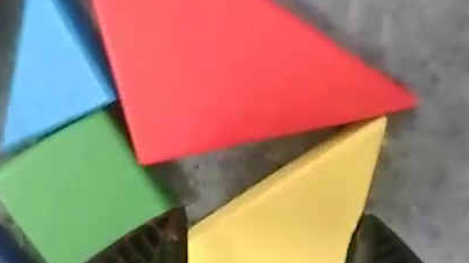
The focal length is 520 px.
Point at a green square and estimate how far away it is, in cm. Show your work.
Location: (77, 191)
Opposite edges: (22, 228), (133, 156)
Size in pixels = √((133 - 22)² + (228 - 156)²) = 132 px
Real size ≈ 3.4 cm
Depth = focal length · real size / size in pixels = 520 · 3.4 / 132 = 13.4 cm
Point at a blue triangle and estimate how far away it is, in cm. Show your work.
Location: (62, 82)
Opposite edges: (17, 56), (109, 72)
Size in pixels = √((109 - 17)² + (72 - 56)²) = 93 px
Real size ≈ 2.0 cm
Depth = focal length · real size / size in pixels = 520 · 2.0 / 93 = 11.2 cm
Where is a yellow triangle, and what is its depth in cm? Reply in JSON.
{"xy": [267, 254], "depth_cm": 13.1}
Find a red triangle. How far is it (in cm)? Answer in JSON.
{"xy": [218, 68], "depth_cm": 11.6}
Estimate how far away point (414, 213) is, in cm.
13.8
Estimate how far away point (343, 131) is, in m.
0.13
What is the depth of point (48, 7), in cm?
11.3
